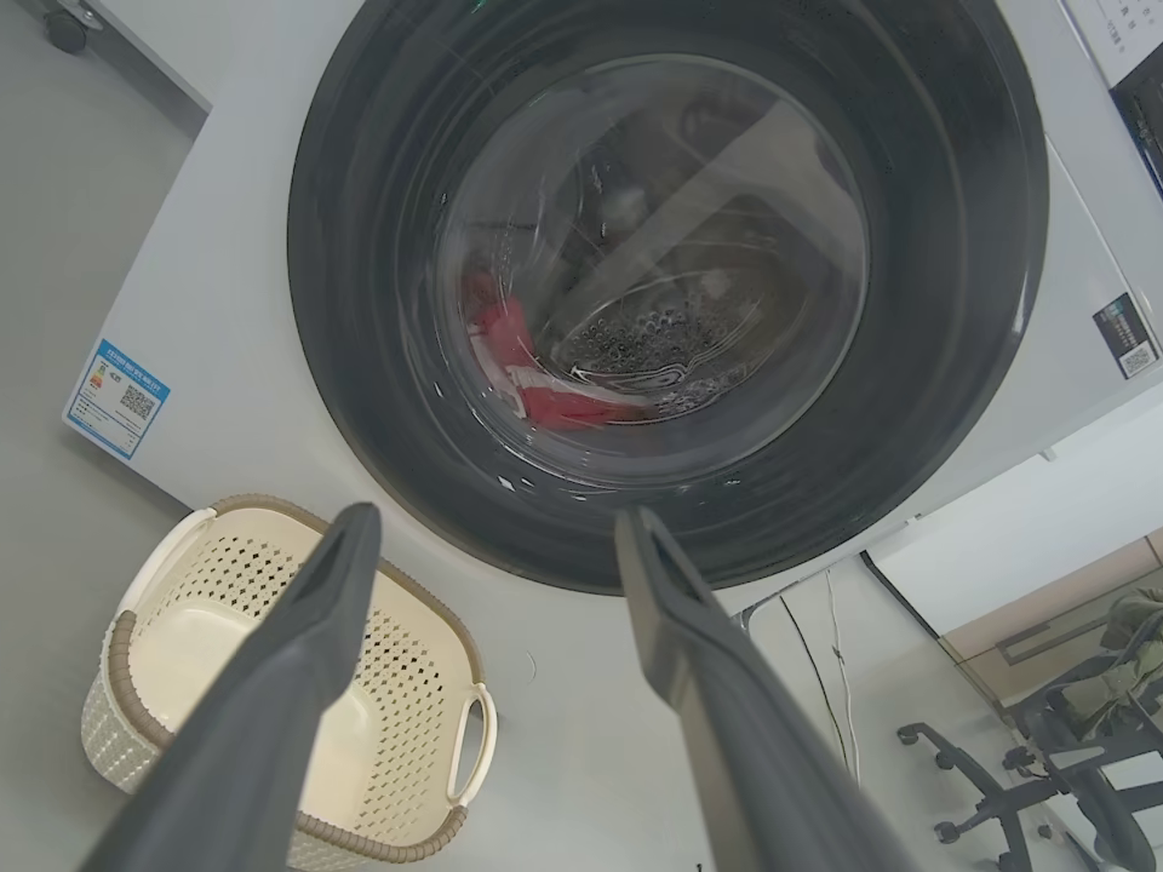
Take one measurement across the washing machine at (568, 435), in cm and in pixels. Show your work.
Real span ~ 73.1 cm
Endpoints: (86, 435), (1064, 435)
Span in pixels = 1064 - 86 = 978 px
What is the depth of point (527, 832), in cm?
59.5
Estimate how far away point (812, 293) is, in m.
0.380
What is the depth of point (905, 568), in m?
2.648
